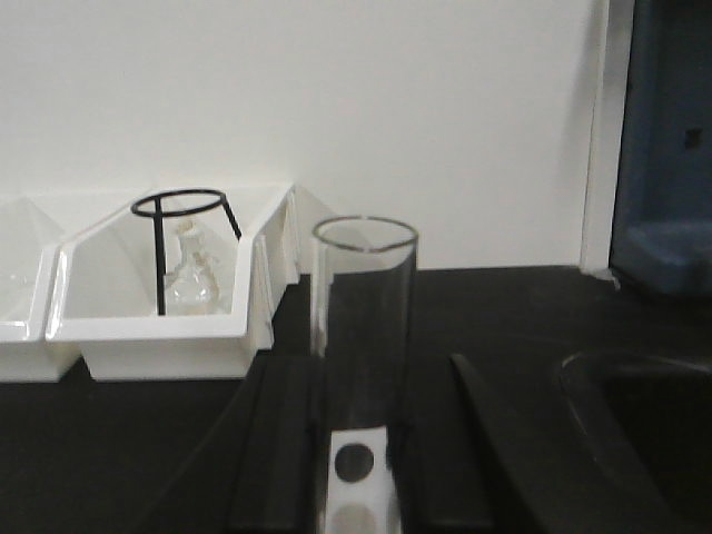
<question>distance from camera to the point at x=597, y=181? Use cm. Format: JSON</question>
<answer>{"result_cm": 57.0}</answer>
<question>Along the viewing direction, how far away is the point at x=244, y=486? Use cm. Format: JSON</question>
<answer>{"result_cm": 7.4}</answer>
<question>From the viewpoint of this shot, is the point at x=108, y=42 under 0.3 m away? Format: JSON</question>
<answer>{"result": false}</answer>
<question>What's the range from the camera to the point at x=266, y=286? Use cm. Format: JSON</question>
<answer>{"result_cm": 46.5}</answer>
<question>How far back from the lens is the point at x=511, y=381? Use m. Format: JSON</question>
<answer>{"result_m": 0.420}</answer>
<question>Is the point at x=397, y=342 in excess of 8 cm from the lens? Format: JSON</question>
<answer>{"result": true}</answer>
